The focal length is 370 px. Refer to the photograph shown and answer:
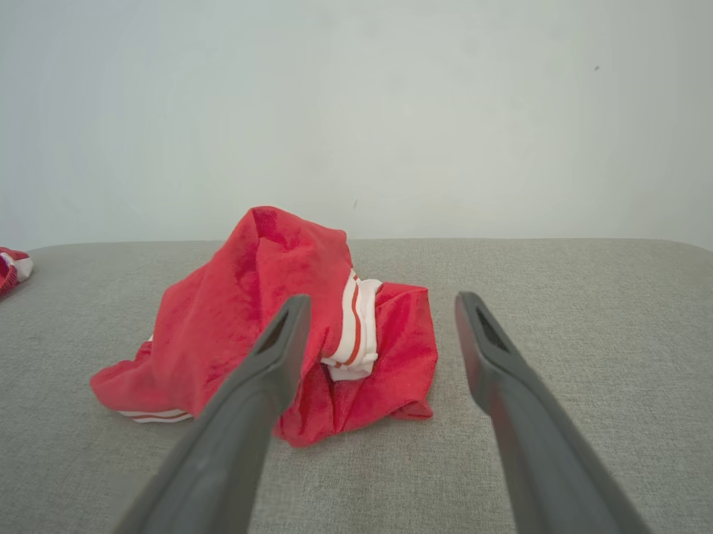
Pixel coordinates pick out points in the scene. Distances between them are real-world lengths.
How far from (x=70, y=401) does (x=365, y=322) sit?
229 mm

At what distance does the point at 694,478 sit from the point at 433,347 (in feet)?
0.530

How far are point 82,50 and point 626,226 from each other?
976mm

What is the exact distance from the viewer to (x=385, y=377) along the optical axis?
0.712 ft

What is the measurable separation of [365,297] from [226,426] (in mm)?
177

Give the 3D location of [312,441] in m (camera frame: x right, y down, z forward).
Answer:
(-0.026, 0.101, 0.207)

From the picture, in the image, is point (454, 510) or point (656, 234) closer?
point (454, 510)

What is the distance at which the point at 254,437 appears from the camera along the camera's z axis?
0.072 metres

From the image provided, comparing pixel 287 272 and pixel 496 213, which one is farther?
pixel 496 213

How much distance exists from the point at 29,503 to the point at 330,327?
20.7 centimetres

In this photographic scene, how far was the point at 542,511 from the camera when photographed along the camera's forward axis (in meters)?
0.055

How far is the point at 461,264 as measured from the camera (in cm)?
40.1

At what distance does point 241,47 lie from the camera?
60.9 cm

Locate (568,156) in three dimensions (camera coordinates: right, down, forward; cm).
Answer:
(34.7, -18.2, 57.6)

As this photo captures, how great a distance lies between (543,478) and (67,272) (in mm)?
578

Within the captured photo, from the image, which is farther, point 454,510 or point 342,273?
point 342,273

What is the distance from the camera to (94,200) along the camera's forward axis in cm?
77.9

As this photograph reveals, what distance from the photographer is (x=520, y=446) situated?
6.5cm

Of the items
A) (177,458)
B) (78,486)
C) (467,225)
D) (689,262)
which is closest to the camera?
(177,458)

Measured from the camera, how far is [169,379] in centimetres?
20.5

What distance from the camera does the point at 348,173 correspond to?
660 millimetres

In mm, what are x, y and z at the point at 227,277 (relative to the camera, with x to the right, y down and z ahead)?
(-72, 6, 214)

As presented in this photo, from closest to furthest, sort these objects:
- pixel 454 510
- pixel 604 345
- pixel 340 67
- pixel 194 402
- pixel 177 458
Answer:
pixel 177 458, pixel 454 510, pixel 194 402, pixel 604 345, pixel 340 67
